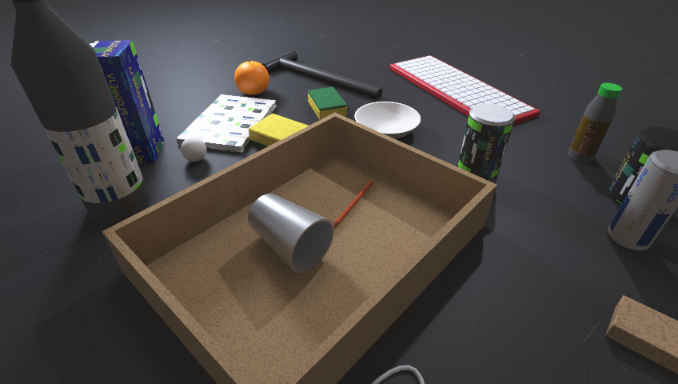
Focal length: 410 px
| the pencil located at column 352, row 203 camera depth | 61.7 cm |
| measured distance the surface at column 82, row 56 to the ball located at column 193, row 149 | 24.0 cm |
| depth of the hammer located at column 321, row 74 | 96.6 cm |
| the ball located at column 193, row 149 range from camera | 69.1 cm |
| the surface at column 507, row 102 rearward offset from the can located at column 648, row 202 | 35.5 cm |
| the surface at column 664, row 308 depth | 48.3 cm |
| the surface at column 341, row 290 or the surface at column 540, row 58 in front | The surface at column 341, row 290 |
| viewer distance to the surface at column 609, row 374 | 42.0 cm |
